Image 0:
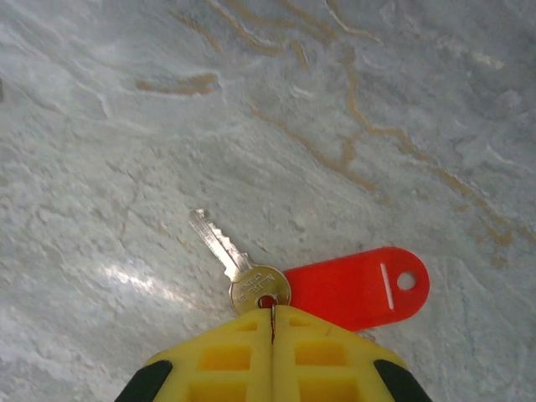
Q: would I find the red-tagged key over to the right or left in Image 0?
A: Right
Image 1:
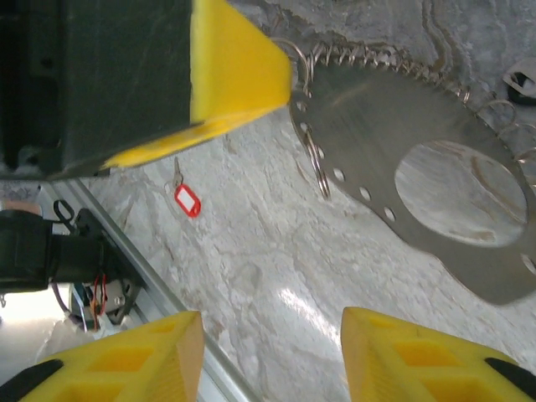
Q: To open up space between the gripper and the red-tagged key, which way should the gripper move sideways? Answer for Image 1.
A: Right
